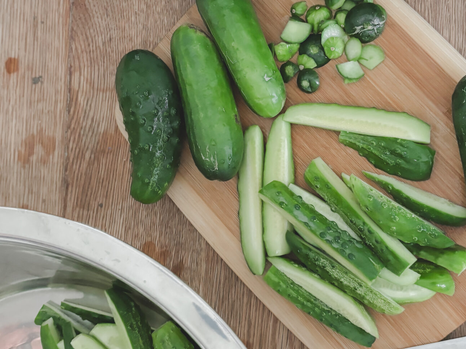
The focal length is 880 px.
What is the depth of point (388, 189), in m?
0.67
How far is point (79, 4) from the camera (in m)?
0.72
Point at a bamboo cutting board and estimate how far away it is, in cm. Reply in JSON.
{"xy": [397, 91], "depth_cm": 67.6}
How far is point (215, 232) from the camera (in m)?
0.69
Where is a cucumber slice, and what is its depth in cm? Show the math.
Position in the image: (251, 199)
Endpoints: (253, 124), (253, 273)
Apparent span = 273 - 124 = 149 px
Physical span ≈ 11.5 cm
Distance from the camera = focal length * physical span / apparent span = 880 * 11.5 / 149 = 67.9 cm
